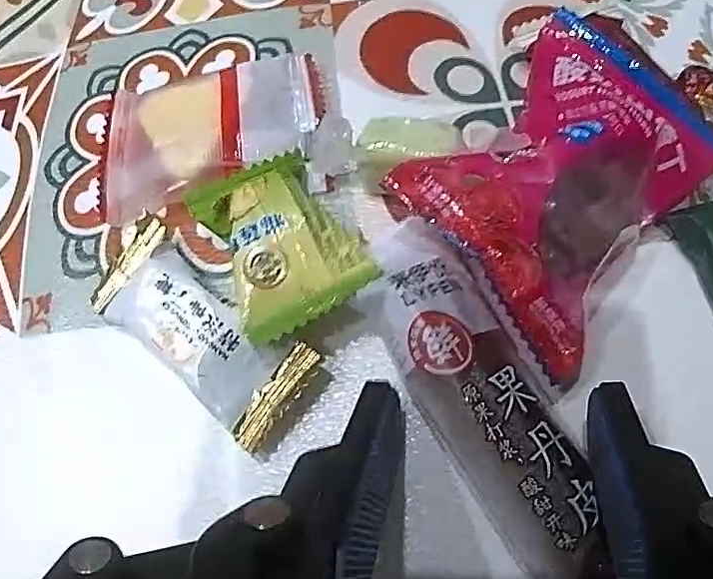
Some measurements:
Q: Give me the depth of pixel <102, 195>. Answer in mm. Reply in plain English.
A: It's roughly 150 millimetres from the lens.
Q: Where along the depth axis is pixel <127, 379>, counting from the camera (mm)? Reply in plain English.
A: Approximately 136 millimetres.
Q: So how far away from us is pixel <619, 215> in this picture (mm)? Reply in plain English.
A: The camera is 127 millimetres from pixel <619, 215>.
Q: Give the depth of pixel <593, 225> relative to the camera. Answer in mm. Reply in plain English.
A: I'd say 124 millimetres.
